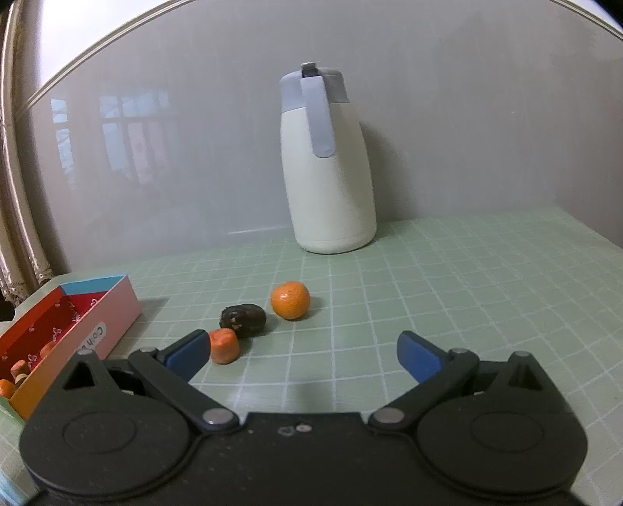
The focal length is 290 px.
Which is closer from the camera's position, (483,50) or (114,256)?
(483,50)

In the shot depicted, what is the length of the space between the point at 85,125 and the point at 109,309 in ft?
1.68

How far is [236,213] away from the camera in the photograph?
0.53m

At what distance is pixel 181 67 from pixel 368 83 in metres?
0.35

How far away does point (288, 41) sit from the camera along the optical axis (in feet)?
1.28

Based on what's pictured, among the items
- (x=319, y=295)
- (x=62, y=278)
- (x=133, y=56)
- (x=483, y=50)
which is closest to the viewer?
(x=319, y=295)

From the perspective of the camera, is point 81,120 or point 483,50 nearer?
point 483,50

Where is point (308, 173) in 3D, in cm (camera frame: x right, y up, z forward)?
(0.7, 12.0, 36.3)

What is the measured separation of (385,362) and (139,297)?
0.36 m

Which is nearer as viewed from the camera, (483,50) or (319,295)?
(319,295)

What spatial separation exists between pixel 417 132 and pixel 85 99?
0.72 metres

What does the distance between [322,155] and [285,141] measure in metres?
0.09

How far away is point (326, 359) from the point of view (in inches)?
8.84

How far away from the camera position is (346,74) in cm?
40.7

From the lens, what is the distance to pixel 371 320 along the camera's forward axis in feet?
0.85

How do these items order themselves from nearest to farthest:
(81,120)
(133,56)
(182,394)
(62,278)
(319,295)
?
(182,394) < (319,295) < (133,56) < (81,120) < (62,278)

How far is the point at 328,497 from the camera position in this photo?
0.118 ft

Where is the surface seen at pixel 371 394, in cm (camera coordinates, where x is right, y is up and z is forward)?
(4.6, -8.9, 18.3)

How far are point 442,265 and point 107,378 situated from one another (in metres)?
0.34

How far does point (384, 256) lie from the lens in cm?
37.3

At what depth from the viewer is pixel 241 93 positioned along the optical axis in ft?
1.43

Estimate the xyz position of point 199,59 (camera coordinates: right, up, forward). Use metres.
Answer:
(-0.192, 0.381, 0.411)

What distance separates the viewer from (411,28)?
35.3 centimetres
